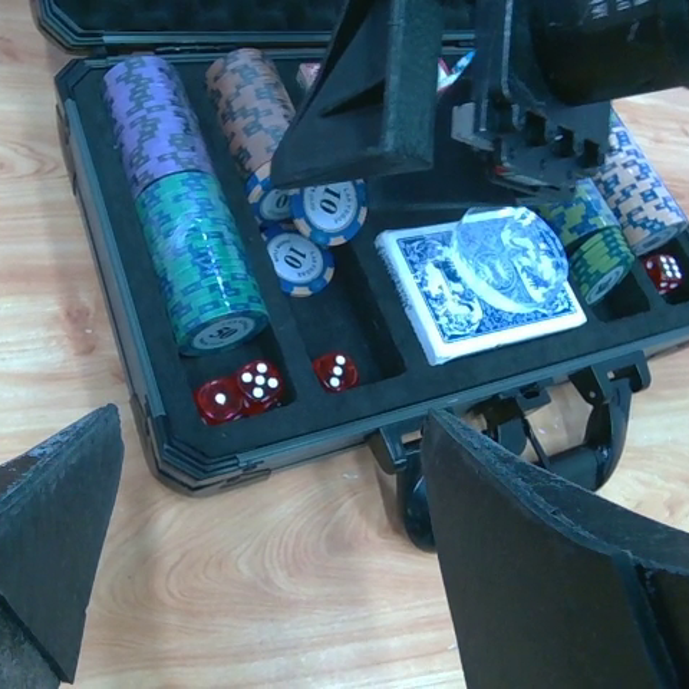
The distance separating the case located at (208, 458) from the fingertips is 8 cm.
